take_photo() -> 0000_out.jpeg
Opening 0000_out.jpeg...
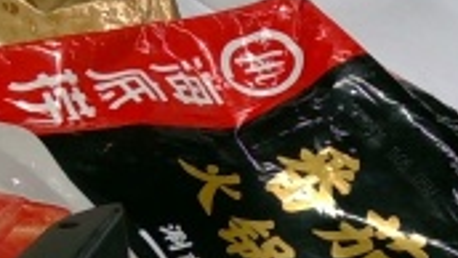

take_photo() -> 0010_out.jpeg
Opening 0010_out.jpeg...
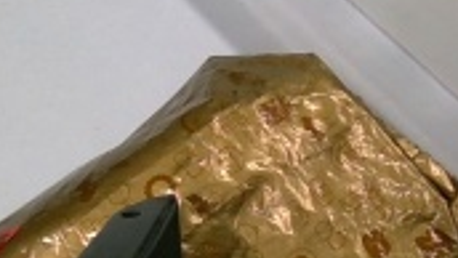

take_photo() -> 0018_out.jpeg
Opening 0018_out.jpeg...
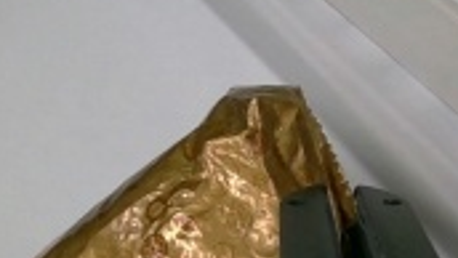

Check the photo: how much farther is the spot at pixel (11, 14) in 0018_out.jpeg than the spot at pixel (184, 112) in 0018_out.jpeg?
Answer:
65 mm, approximately.
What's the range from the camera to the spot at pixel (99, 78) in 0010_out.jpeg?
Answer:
Approximately 163 mm.
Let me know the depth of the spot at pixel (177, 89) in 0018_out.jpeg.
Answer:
The spot at pixel (177, 89) in 0018_out.jpeg sits about 208 mm away.
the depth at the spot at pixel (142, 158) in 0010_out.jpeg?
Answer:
I'd estimate 113 mm.
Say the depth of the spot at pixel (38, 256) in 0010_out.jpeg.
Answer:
I'd estimate 108 mm.
